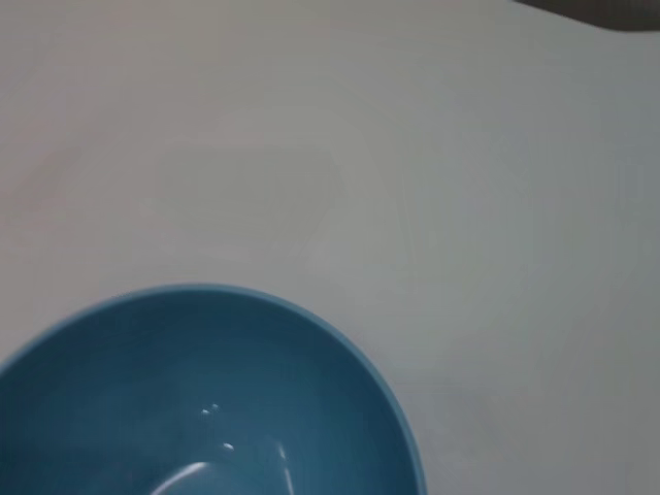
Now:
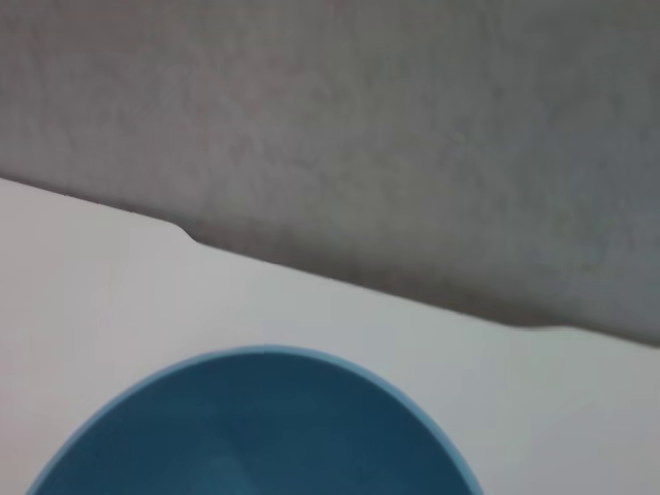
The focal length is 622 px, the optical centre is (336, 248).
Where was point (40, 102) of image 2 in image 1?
out of view
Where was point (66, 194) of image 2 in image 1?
out of view
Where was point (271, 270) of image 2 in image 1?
out of view
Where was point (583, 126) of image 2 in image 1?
out of view
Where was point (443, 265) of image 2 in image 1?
out of view
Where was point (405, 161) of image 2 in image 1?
out of view
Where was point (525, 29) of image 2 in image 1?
out of view
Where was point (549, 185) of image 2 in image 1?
out of view
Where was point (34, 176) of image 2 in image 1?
out of view
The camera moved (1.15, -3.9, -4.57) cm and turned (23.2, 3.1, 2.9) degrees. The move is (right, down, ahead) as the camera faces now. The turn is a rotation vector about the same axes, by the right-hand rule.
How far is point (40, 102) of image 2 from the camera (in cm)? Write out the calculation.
In image 1: out of view, so can't triangulate
Estimated depth ~ 66.0 cm
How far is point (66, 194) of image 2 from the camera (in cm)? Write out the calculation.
In image 1: out of view, so can't triangulate
Estimated depth ~ 72.7 cm
